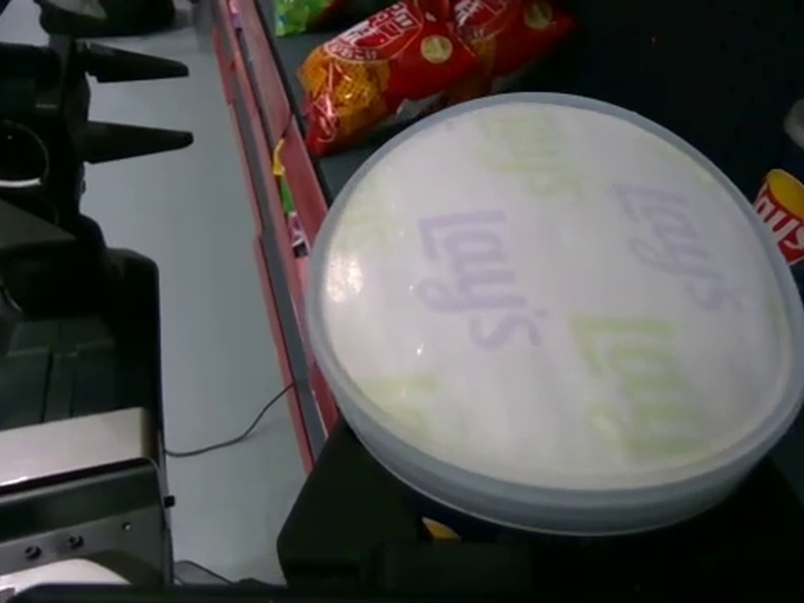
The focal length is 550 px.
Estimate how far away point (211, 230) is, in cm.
164.9
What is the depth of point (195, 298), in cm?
148.2
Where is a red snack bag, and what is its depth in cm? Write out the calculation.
Pixel: (379, 74)
Endpoints: (303, 111), (456, 34)
Span in the image = √((456 − 303)² + (111 − 34)²) = 171 px
Physical span ≈ 16.8 cm
Distance = focal length × physical span / span in the image = 550 × 16.8 / 171 = 54.0 cm
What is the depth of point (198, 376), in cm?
132.7
